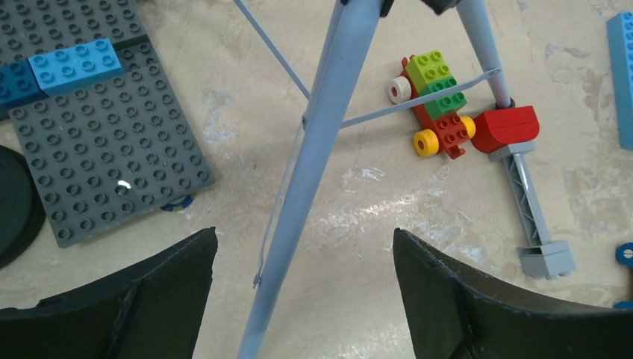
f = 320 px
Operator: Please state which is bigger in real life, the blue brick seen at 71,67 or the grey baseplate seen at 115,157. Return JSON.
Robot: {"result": "grey baseplate"}
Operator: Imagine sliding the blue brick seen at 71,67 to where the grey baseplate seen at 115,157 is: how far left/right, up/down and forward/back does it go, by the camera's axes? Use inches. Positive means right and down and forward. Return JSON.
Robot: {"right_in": 1.5, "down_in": 3.0, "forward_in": 0.0}
